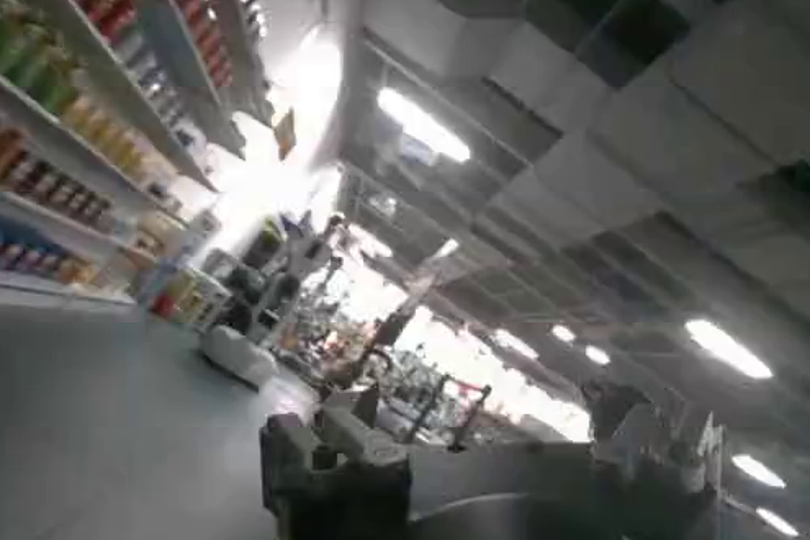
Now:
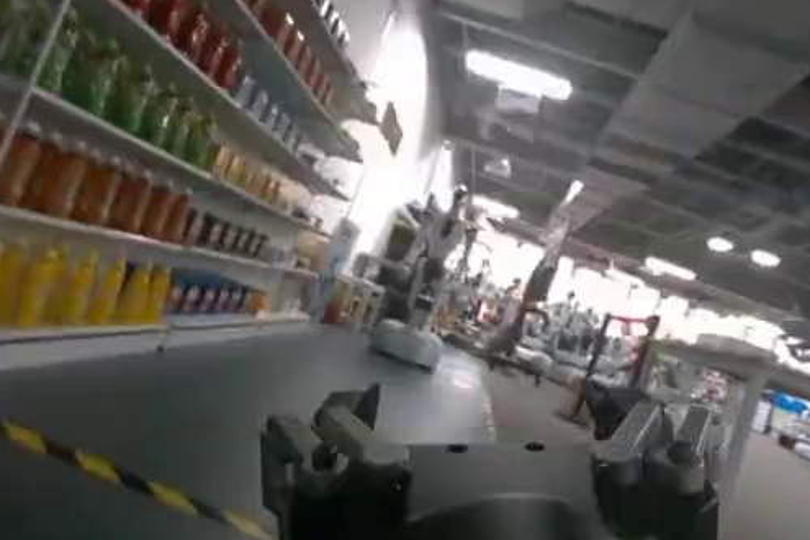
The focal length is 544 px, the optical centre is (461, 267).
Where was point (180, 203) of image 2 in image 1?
[8, 139]
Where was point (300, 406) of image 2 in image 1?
[85, 400]
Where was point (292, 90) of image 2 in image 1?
[186, 64]
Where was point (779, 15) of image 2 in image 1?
[653, 152]
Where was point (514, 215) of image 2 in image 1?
[387, 254]
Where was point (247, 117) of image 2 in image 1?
[124, 74]
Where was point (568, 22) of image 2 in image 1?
[482, 94]
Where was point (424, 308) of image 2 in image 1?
[267, 324]
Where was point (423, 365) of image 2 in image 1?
[249, 382]
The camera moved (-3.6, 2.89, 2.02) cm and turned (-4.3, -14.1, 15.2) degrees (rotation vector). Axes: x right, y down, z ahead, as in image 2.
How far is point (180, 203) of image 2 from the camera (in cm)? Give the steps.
In image 1: (8, 139)
Lens distortion: small
With the camera's turn undone = (8, 139) rotated by (4.3, 14.1, -15.2) degrees = (176, 209)
Shift in y = 209 - 203 = 6 px, too small to triangulate
Estimated depth ≈ 215.2 cm
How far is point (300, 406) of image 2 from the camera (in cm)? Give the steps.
In image 1: (85, 400)
Lens distortion: small
With the camera's turn undone = (85, 400) rotated by (4.3, 14.1, -15.2) degrees = (295, 410)
Shift in x = 295 - 300 = -5 px, too small to triangulate
Estimated depth ≈ 229.7 cm
